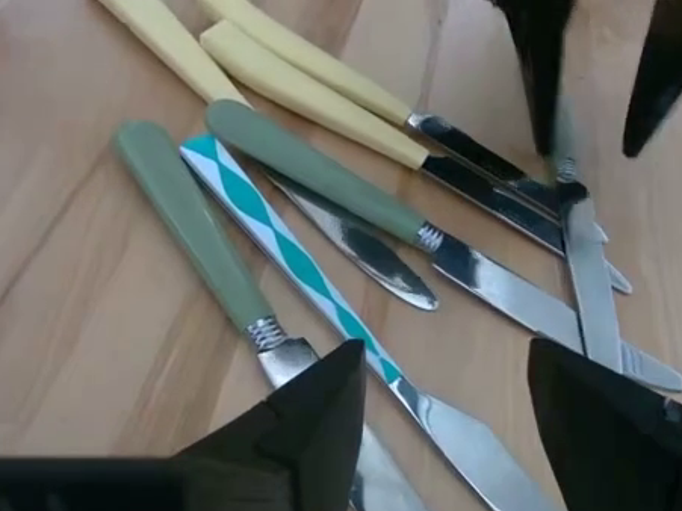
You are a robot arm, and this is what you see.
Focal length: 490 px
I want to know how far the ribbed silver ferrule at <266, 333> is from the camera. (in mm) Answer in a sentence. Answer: The ribbed silver ferrule at <266, 333> is at a depth of 160 mm.
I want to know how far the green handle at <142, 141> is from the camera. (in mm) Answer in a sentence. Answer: The green handle at <142, 141> is at a depth of 180 mm.
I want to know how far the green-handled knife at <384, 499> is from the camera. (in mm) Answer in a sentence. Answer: The green-handled knife at <384, 499> is at a depth of 148 mm.
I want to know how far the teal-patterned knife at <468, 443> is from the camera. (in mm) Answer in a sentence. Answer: The teal-patterned knife at <468, 443> is at a depth of 162 mm.
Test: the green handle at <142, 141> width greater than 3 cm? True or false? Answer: false
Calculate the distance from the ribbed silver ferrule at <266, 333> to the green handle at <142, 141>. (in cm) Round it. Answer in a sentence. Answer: The segment joining the ribbed silver ferrule at <266, 333> and the green handle at <142, 141> has a length of 9 cm.
